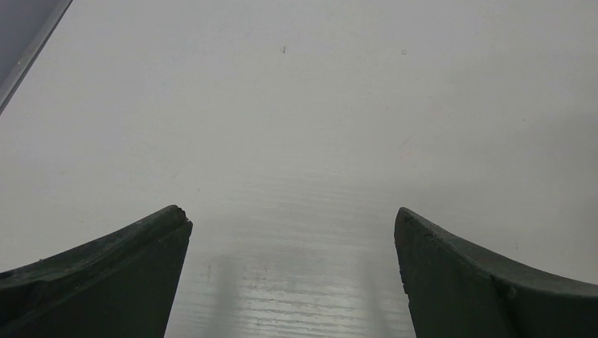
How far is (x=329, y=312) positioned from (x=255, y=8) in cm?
25.1

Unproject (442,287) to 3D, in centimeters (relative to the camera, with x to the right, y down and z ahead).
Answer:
(4.1, 3.4, 9.9)

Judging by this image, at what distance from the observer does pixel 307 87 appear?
0.257 m

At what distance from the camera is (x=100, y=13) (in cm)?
30.4

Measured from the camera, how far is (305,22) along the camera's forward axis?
0.291 metres

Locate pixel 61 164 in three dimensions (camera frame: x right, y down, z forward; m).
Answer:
(-0.156, -0.003, 0.227)

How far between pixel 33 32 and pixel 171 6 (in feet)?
0.428

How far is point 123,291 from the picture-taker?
0.093 m

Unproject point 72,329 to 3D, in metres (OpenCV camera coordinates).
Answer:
(-0.048, 0.034, 0.072)

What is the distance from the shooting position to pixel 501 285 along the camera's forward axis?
71 mm

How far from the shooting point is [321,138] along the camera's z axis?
0.234 m

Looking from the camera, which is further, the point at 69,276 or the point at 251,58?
the point at 251,58

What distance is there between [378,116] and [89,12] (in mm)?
267

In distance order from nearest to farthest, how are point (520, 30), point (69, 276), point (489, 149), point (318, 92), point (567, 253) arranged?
point (69, 276) → point (567, 253) → point (489, 149) → point (318, 92) → point (520, 30)

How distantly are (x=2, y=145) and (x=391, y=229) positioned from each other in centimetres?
26.3

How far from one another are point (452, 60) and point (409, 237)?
0.193 metres

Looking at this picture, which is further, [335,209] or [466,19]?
[466,19]

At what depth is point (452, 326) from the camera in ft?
0.301

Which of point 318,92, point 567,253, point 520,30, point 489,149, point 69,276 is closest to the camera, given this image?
point 69,276

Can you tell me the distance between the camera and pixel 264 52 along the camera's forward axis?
0.275 m

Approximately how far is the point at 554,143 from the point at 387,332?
0.554 ft

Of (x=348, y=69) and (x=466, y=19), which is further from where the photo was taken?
(x=466, y=19)

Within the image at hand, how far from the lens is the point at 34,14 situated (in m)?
0.317
